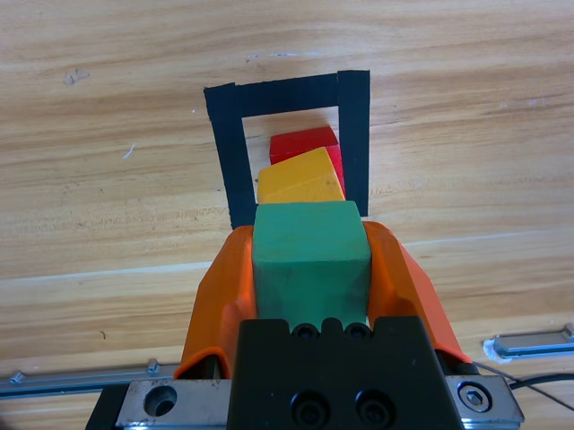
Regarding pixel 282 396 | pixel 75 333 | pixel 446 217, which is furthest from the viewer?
pixel 75 333

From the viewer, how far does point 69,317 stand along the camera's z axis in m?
0.31

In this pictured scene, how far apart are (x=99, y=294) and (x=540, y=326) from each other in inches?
15.52

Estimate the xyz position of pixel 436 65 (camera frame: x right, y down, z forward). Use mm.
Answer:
(91, -92, 213)

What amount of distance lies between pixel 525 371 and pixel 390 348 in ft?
1.23

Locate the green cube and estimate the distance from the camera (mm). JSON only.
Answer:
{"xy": [309, 262], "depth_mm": 119}

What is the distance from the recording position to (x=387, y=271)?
10.8 centimetres

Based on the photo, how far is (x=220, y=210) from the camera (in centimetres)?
25.9

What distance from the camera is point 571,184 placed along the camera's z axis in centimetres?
25.2

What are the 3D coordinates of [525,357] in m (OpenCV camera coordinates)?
(0.218, 0.128, 0.319)

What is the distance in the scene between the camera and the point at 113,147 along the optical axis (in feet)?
0.77

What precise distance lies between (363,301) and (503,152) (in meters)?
0.18

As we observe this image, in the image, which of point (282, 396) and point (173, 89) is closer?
point (282, 396)

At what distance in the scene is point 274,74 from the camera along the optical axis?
21.4cm

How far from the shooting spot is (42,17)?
198 millimetres

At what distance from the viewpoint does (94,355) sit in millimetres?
332

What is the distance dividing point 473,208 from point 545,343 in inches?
6.47
